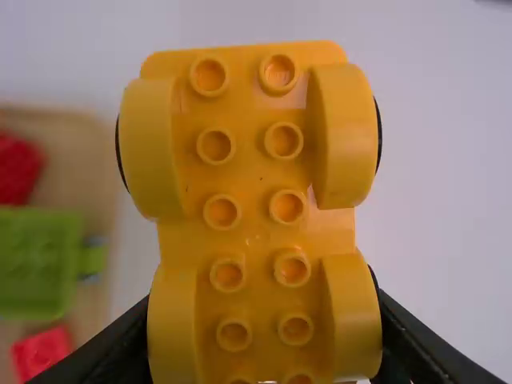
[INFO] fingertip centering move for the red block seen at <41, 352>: left: 0.15 m, down: 0.12 m
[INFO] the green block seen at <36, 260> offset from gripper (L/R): left: 0.14 m
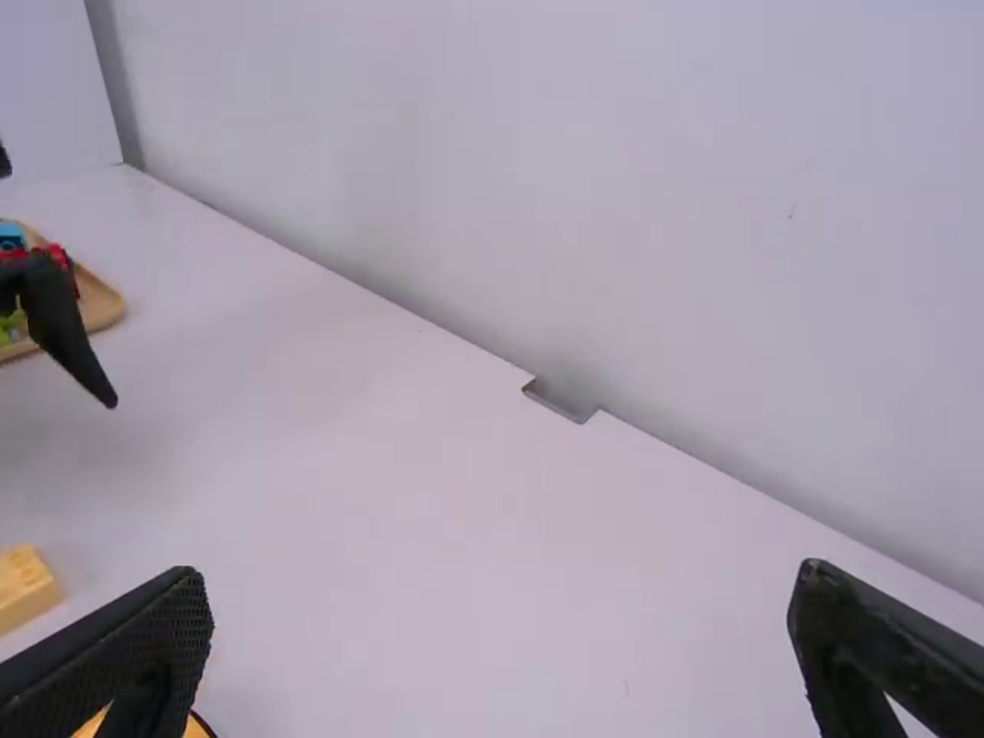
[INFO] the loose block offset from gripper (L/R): left: 0.25 m
